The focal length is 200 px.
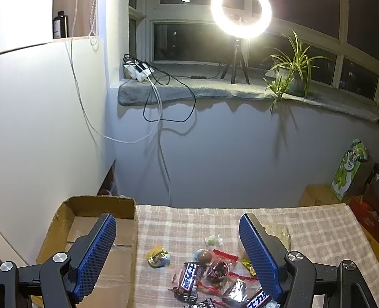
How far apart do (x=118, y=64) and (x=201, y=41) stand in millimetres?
805

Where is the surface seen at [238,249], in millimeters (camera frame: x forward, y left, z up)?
(372, -102, -190)

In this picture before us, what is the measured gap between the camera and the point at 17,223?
256mm

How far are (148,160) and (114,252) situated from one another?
21.25 inches

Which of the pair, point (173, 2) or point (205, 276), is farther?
point (173, 2)

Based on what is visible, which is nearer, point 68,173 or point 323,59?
point 68,173

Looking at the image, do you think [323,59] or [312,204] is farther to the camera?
[323,59]

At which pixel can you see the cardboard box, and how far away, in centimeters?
(102, 206), 40.0 centimeters

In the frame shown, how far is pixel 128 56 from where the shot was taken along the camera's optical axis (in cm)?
83.5

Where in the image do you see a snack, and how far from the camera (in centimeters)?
(189, 276), 30.0 centimeters

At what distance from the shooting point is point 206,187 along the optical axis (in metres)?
0.917

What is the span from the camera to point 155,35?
1.253 meters

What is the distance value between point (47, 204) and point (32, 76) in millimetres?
277

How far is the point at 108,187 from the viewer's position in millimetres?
854

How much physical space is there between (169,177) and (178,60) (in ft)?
2.984

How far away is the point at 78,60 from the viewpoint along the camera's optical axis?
458 mm

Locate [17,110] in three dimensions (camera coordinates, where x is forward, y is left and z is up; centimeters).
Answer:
(26.0, 30.3, 8.2)

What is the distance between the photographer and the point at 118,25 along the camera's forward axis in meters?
0.685

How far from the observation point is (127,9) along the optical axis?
29.65 inches
